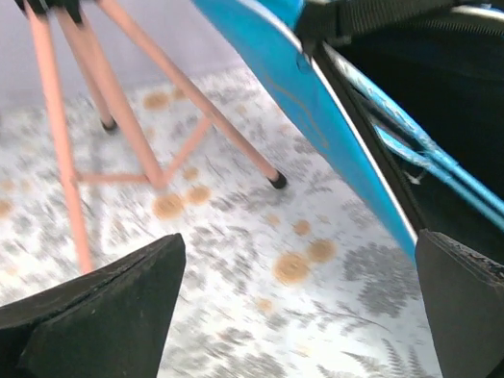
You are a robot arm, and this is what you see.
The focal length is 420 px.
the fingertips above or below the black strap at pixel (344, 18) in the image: Below
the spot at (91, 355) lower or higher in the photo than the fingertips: Lower
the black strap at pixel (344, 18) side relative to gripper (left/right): Right
